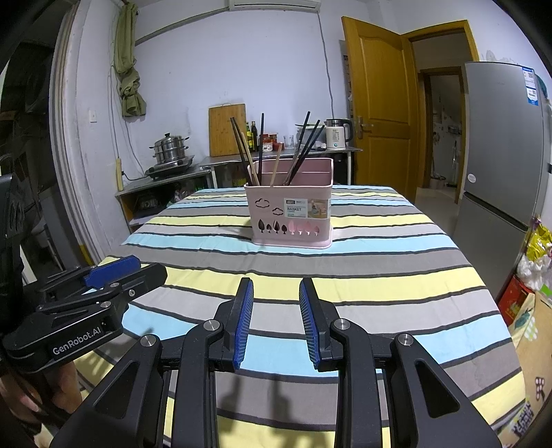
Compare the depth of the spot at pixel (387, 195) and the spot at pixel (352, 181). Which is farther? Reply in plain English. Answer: The spot at pixel (352, 181), it's more distant.
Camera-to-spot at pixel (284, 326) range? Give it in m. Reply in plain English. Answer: Around 0.223m.
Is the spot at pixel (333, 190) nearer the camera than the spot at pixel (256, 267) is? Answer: nope
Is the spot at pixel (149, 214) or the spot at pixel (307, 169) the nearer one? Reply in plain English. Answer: The spot at pixel (307, 169) is in front.
